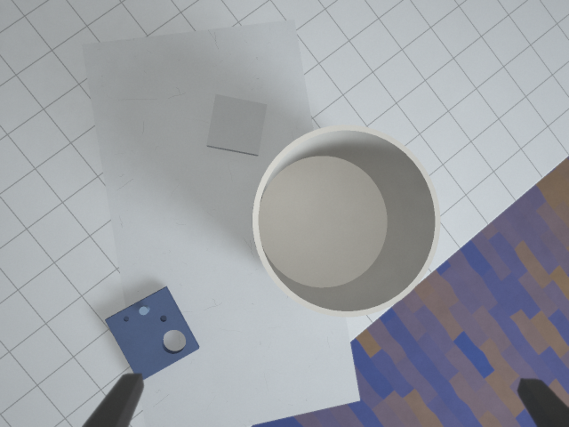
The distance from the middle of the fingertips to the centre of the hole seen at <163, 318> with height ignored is 12 cm.
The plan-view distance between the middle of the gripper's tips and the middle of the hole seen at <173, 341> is 12 cm.
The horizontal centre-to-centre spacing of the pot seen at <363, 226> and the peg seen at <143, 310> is 21 cm.
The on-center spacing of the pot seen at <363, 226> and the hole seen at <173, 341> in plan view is 20 cm.
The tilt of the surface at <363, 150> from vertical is 2°.
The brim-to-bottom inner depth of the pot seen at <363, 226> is 10 cm.
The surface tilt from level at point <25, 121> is 0°.
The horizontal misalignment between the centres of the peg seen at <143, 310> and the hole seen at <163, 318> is 2 cm.
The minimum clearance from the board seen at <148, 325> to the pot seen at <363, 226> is 10 cm.
